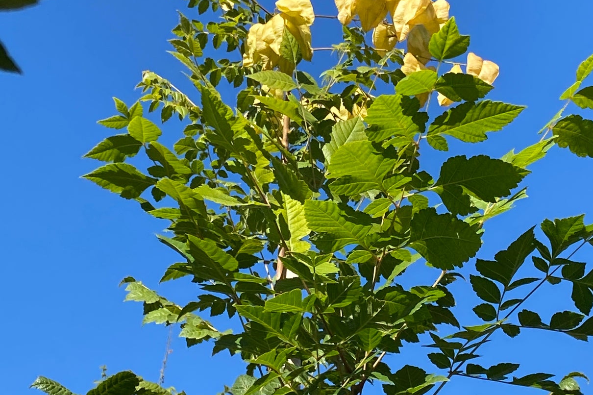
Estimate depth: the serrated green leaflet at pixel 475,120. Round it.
About 72 centimetres
